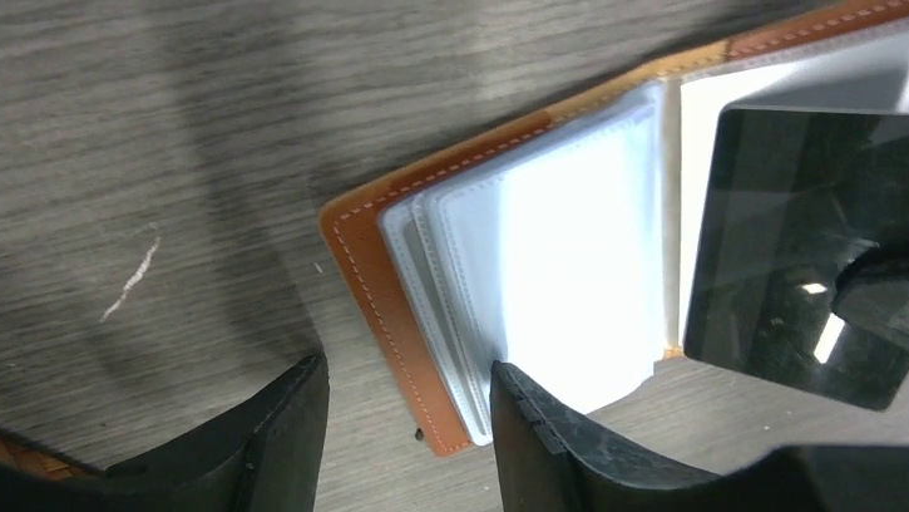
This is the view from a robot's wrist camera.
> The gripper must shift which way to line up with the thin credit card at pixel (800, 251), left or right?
right
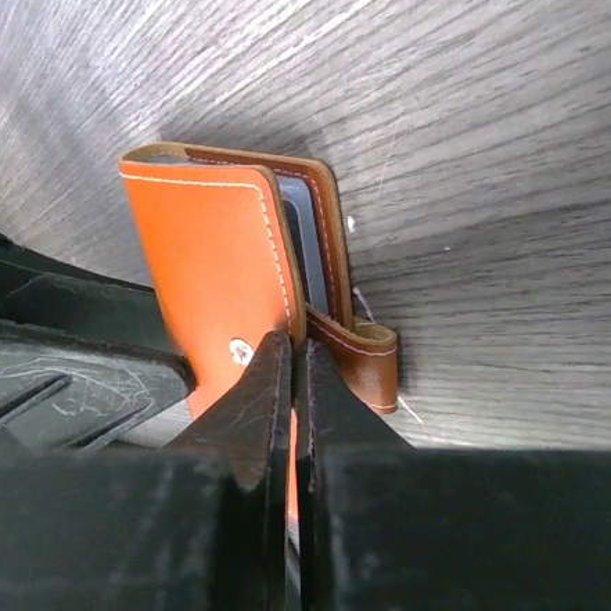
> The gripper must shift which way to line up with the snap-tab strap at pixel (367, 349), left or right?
right
